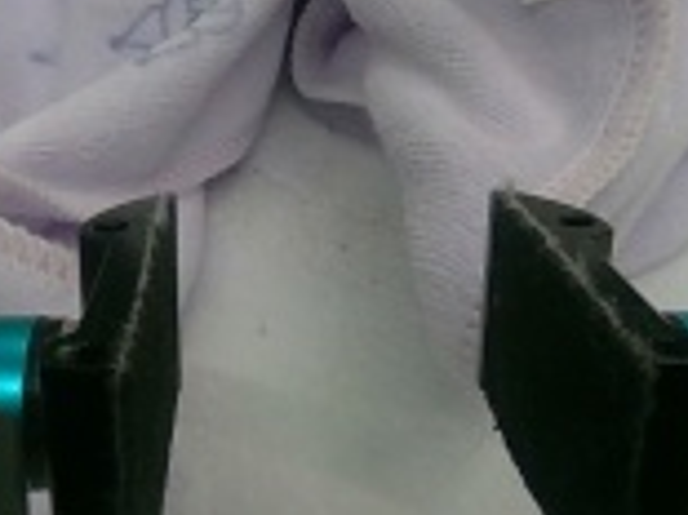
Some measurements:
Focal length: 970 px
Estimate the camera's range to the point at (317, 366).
Roughly 17.6 cm.
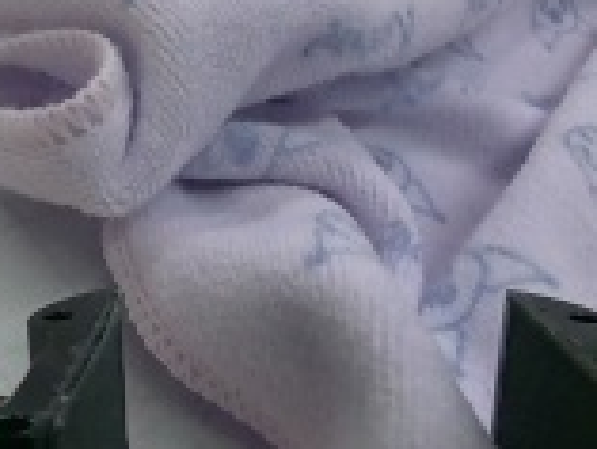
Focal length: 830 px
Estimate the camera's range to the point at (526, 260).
Roughly 14.6 cm.
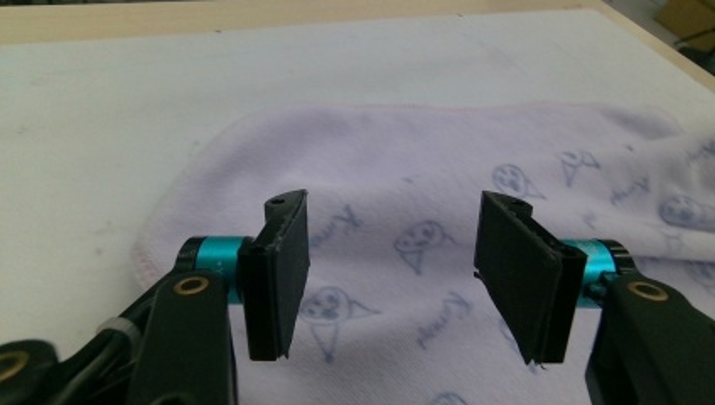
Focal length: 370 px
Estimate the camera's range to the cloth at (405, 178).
Roughly 16.9 cm.
